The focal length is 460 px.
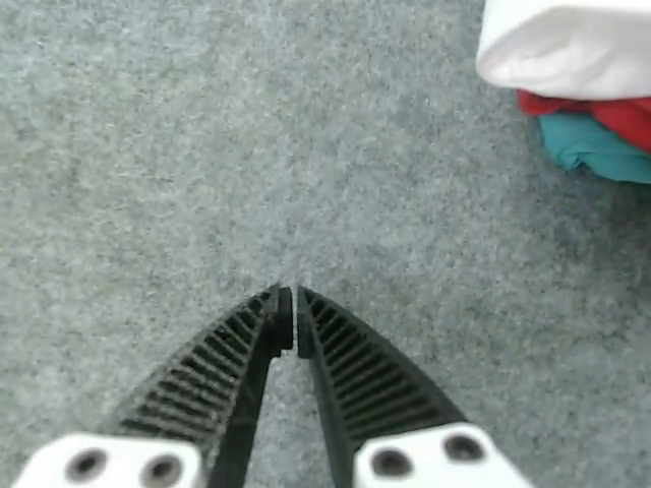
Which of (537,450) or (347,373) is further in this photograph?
(537,450)

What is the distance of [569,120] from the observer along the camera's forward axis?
5.27 inches

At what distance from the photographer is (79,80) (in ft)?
0.49

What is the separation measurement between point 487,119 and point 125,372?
0.14 metres

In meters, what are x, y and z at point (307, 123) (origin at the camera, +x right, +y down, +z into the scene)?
(-0.004, -0.037, 0.148)

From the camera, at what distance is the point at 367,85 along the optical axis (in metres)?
0.15

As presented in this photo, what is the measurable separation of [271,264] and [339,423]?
66 mm

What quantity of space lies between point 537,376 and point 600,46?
9.4 cm

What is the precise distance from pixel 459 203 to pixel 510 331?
0.04 m

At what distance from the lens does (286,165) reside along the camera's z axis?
0.15 meters

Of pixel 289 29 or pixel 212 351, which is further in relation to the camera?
pixel 289 29

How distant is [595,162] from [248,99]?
107 mm

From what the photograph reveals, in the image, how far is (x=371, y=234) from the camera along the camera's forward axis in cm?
14.4

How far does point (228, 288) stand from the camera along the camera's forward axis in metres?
0.14

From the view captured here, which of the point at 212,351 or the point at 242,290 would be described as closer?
the point at 212,351

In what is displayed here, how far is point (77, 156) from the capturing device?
147mm

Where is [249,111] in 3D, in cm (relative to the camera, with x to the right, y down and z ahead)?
(-2.3, -4.1, 14.9)

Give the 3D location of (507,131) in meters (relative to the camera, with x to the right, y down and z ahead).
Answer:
(0.060, -0.034, 0.148)

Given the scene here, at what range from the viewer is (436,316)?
141 millimetres

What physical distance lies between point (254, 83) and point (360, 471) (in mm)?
119

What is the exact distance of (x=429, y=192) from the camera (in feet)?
0.48
